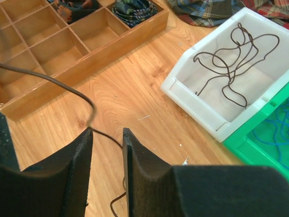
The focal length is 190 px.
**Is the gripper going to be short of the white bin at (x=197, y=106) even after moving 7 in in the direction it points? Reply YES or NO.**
NO

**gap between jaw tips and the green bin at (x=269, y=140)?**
10.8 in

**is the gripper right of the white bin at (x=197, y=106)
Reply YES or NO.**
NO

